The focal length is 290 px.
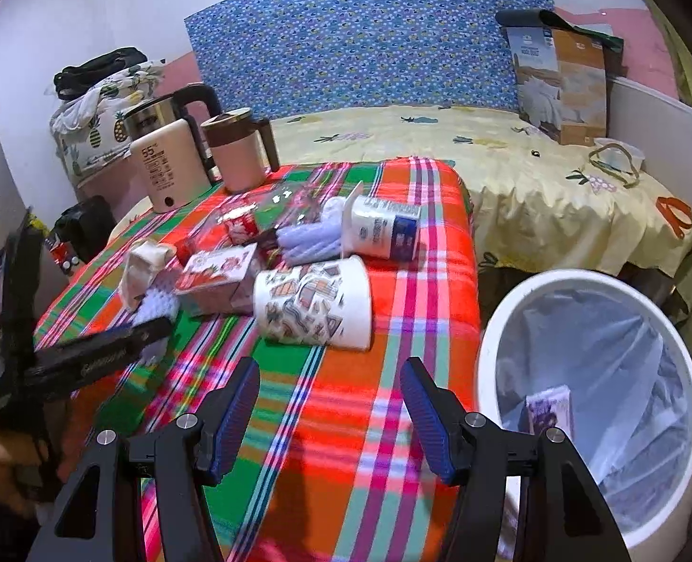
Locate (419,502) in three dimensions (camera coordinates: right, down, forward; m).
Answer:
(0.039, 0.110, 0.112)

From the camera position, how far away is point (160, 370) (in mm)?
192

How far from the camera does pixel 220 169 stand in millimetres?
427

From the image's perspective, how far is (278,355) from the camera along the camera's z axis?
0.20m

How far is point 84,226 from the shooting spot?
2.583 feet

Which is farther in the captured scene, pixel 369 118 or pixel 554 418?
pixel 369 118

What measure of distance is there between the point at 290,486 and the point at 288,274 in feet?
0.45

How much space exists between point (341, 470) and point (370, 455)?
0.69 inches

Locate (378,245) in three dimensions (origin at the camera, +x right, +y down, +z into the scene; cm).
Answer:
(2.6, -2.9, 23.5)

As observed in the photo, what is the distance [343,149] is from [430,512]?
2.819 feet

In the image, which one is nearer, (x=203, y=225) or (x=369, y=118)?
(x=203, y=225)

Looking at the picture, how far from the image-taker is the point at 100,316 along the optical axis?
0.26m

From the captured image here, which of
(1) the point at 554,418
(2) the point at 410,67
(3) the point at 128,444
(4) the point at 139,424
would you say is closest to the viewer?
(3) the point at 128,444

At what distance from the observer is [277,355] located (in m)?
0.20

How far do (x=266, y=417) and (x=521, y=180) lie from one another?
641 millimetres

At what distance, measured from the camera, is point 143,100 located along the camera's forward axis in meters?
0.85

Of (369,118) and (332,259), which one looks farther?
(369,118)

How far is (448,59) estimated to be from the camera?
1.02 m

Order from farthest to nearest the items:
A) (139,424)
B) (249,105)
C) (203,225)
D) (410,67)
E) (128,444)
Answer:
(249,105), (410,67), (203,225), (139,424), (128,444)

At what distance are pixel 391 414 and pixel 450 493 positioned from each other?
0.06m

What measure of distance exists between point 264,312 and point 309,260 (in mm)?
70

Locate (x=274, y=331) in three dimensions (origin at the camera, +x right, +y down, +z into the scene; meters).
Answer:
(-0.049, 0.035, 0.195)

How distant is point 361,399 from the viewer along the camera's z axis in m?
0.16
